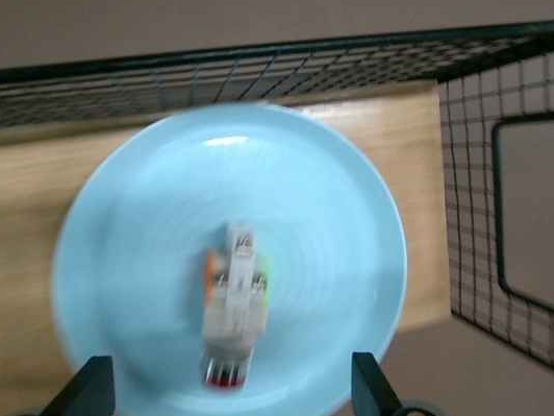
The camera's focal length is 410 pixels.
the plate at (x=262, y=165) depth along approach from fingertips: 8 centimeters
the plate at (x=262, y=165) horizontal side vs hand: right
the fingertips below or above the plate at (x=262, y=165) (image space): below
